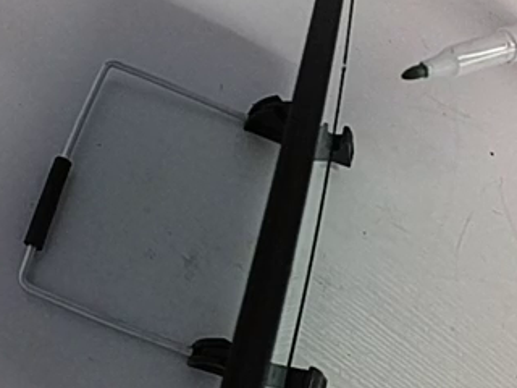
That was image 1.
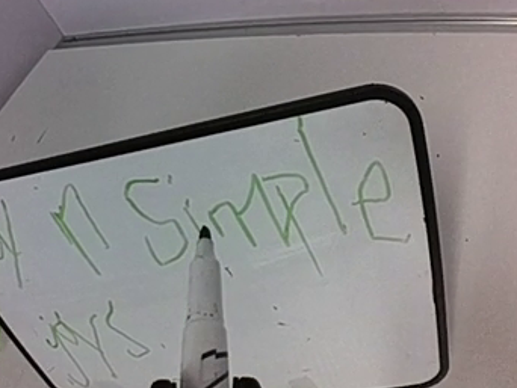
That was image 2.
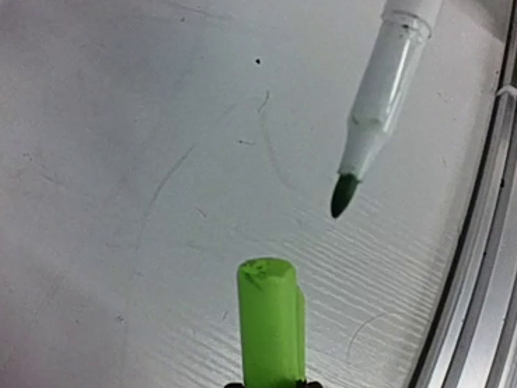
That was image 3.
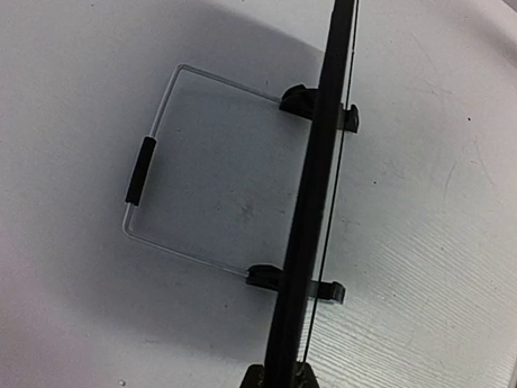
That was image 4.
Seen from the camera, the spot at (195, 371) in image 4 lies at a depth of 25.1 cm.
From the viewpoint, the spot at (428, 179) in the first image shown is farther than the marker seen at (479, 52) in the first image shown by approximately 27.1 cm.
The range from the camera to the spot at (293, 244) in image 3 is 25.3 cm.
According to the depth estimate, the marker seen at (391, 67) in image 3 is 7.4 cm from the camera.
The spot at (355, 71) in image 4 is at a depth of 37.6 cm.
